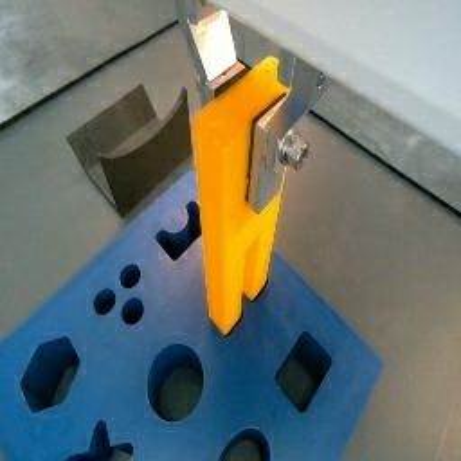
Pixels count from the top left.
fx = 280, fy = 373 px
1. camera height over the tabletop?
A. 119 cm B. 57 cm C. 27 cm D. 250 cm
C.
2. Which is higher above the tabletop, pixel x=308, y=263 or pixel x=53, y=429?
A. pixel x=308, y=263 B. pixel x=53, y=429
B.
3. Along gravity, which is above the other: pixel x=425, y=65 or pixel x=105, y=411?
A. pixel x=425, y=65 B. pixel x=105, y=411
A.
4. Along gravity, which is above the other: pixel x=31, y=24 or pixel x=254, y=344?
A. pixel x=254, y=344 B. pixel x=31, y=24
B.
